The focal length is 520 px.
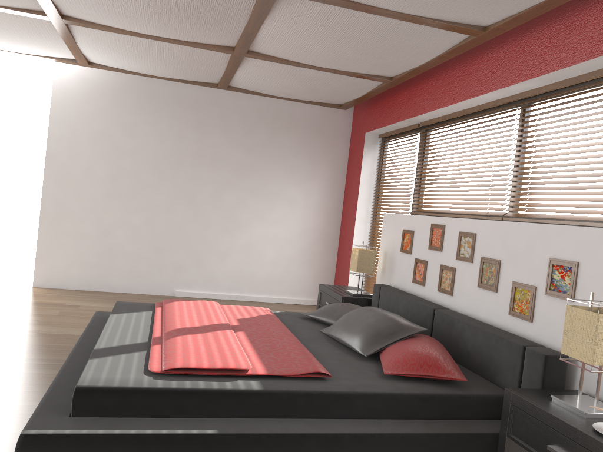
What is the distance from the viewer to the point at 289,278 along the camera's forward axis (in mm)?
6334

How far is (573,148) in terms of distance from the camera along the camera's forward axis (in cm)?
307

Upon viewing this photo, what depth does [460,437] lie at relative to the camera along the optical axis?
2.39 m

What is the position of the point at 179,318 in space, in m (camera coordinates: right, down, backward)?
(-0.78, 0.59, -3.32)

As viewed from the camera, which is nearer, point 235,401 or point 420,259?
point 235,401

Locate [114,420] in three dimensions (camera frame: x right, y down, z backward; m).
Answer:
(-0.76, 0.79, -2.13)

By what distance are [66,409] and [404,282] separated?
2.92m

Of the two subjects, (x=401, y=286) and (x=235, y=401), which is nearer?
(x=235, y=401)

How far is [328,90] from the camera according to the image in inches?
200

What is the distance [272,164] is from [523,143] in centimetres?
326

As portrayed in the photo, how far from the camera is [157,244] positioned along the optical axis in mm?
5927

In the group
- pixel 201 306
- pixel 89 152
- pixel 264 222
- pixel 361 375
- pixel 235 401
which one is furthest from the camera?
pixel 264 222

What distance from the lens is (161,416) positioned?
2216 mm

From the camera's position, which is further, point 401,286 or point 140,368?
point 401,286

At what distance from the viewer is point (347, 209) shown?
20.6 feet

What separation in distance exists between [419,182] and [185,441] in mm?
3581

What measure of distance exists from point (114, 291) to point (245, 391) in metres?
3.98

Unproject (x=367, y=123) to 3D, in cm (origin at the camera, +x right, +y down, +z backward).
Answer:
(75, -116, -594)

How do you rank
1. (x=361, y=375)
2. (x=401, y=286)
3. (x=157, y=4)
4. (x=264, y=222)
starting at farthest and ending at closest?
1. (x=264, y=222)
2. (x=401, y=286)
3. (x=157, y=4)
4. (x=361, y=375)

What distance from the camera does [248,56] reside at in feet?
14.3

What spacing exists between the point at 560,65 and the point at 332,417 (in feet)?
7.69

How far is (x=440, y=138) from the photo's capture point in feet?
15.6

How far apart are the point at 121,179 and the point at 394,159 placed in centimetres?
301
